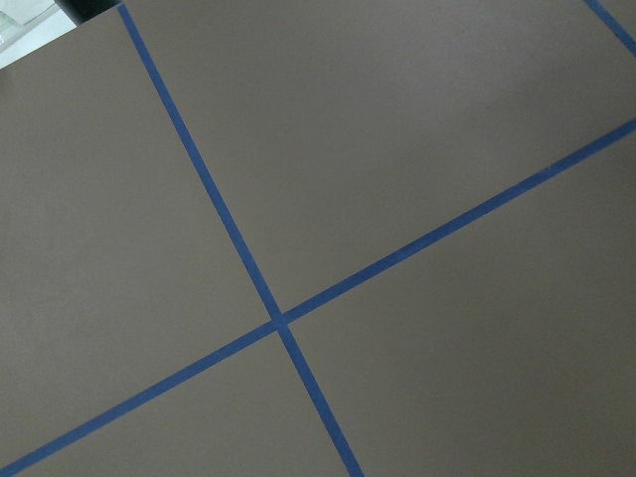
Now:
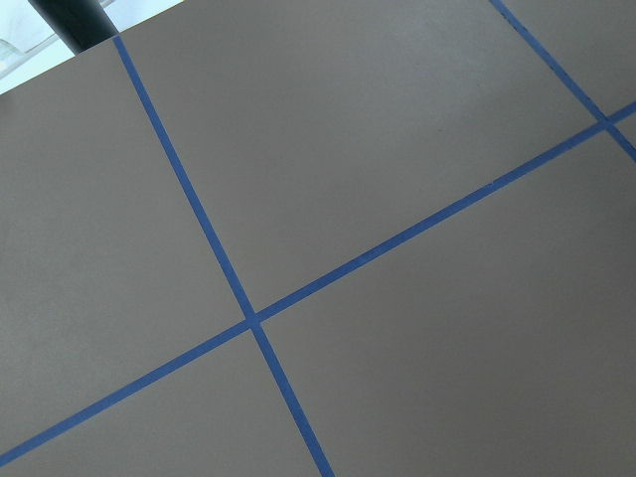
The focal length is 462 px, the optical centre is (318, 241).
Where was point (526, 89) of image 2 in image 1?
[586, 60]
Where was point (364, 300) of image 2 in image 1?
[403, 300]
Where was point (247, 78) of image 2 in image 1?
[269, 48]
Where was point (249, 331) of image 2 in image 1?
[276, 333]
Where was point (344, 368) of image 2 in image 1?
[382, 376]
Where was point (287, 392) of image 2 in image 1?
[319, 401]
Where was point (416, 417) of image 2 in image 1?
[464, 432]
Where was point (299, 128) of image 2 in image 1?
[328, 105]
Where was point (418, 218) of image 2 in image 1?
[464, 207]
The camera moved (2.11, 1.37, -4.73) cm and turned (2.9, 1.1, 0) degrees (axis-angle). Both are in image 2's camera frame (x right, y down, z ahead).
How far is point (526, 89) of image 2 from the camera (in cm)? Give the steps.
Same point in image 1: (586, 60)
Lens distortion: small
Without the rotation = (586, 60) rotated by (-2.9, -1.1, 0) degrees = (570, 88)
Disparity in x = 570 - 526 = 44 px
Pixels from centre = 570 - 318 = 252 px
Depth = (focal length * move right - pixels from centre * move ahead) / disparity = (462 * 2.11 - 252 * (-4.73)) / 44 = (974.82 - (-1191.96)) / 44 = 2166.78 / 44 = 49.2 cm
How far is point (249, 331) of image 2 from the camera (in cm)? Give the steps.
Same point in image 1: (276, 333)
Lens distortion: small
Without the rotation = (276, 333) rotated by (-2.9, -1.1, 0) degrees = (267, 358)
Disparity in y = 358 - 331 = 27 px
Pixels from centre = 358 - 241 = 117 px
Depth = (focal length * move down - pixels from centre * move ahead) / disparity = (462 * 1.37 - 117 * (-4.73)) / 27 = (632.94 - (-553.41)) / 27 = 1186.35 / 27 = 43.9 cm
